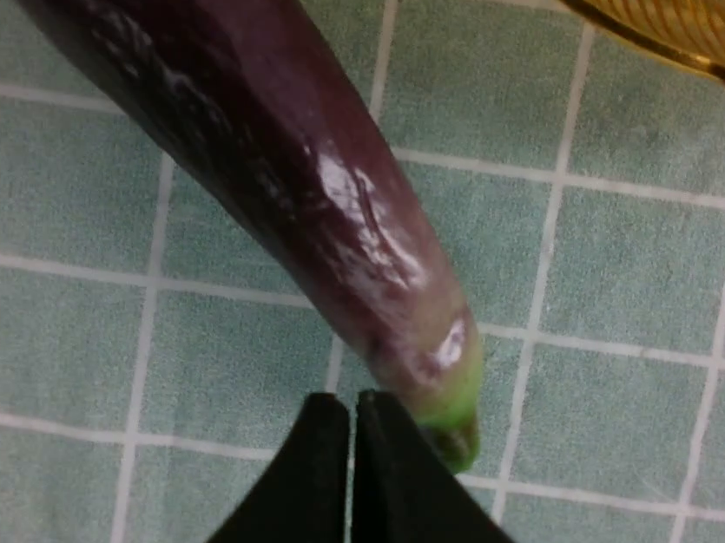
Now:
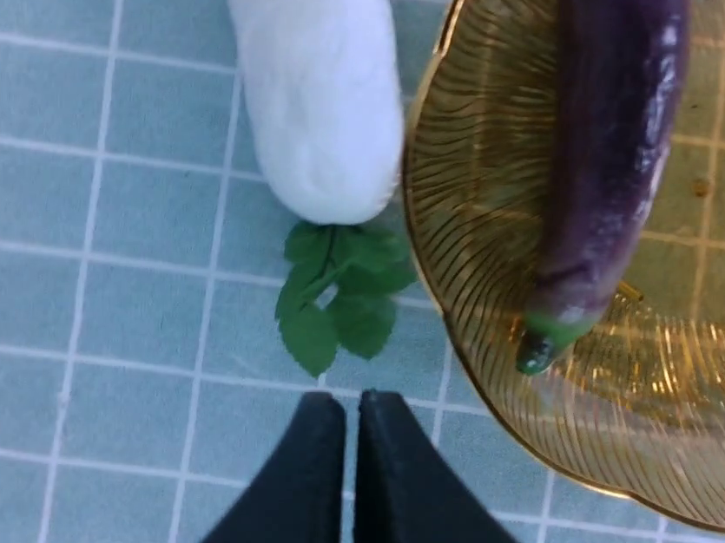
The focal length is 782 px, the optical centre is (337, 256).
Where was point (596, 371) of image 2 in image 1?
out of view
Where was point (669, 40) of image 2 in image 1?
out of view
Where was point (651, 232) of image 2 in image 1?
out of view
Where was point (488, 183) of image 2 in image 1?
out of view
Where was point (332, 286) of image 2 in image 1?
out of view
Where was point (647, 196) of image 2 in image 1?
out of view
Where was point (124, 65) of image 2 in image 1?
out of view
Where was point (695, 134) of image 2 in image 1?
out of view
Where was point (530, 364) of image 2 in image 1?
out of view
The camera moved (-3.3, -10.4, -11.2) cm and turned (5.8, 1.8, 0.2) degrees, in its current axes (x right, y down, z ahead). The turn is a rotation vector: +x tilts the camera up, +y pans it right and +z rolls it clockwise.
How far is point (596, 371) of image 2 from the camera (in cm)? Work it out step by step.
Match in image 1: out of view, so can't triangulate
Depth ≈ 30.3 cm
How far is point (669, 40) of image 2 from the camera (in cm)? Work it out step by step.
Match in image 1: out of view, so can't triangulate
Depth ≈ 26.1 cm
